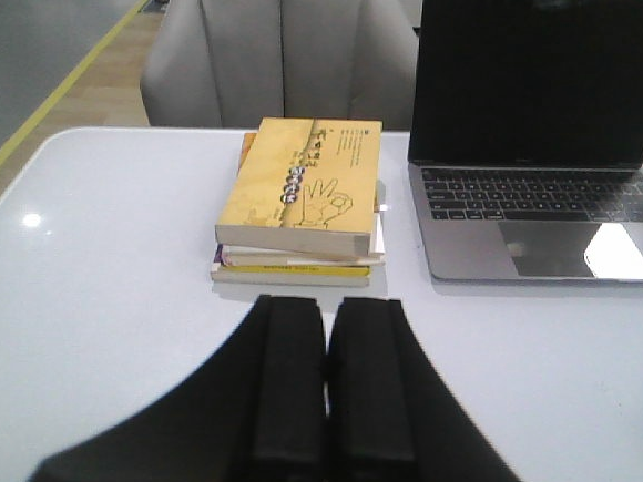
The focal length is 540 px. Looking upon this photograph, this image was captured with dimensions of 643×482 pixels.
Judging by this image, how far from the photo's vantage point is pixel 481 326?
0.495 metres

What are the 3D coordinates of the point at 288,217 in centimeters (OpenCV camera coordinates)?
(-3.0, -2.2, 50.5)

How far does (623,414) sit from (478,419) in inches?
4.52

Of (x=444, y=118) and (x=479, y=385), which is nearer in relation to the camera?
(x=479, y=385)

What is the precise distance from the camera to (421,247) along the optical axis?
1.883 ft

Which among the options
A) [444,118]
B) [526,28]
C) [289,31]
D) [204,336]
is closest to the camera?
[204,336]

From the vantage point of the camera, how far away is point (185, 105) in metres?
0.911

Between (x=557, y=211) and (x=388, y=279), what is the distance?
0.223 meters

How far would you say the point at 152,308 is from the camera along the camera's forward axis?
505 mm

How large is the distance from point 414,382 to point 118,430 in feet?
0.146

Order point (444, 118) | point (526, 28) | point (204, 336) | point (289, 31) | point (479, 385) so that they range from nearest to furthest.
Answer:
1. point (479, 385)
2. point (204, 336)
3. point (526, 28)
4. point (444, 118)
5. point (289, 31)

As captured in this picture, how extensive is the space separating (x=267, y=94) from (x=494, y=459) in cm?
97.2

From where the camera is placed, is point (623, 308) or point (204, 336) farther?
point (623, 308)

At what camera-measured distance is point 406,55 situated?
896mm

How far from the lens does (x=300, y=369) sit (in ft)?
0.305

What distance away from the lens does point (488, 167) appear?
67.6cm

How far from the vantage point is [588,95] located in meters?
0.638

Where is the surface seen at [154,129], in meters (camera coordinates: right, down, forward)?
(-0.230, -0.155, 0.750)

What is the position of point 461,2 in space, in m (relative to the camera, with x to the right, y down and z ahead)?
(0.153, -0.261, 0.584)

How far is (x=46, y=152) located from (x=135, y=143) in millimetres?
109

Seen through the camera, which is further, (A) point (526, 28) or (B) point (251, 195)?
(A) point (526, 28)

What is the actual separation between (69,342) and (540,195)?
51.5 cm

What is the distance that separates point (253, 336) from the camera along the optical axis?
101 mm
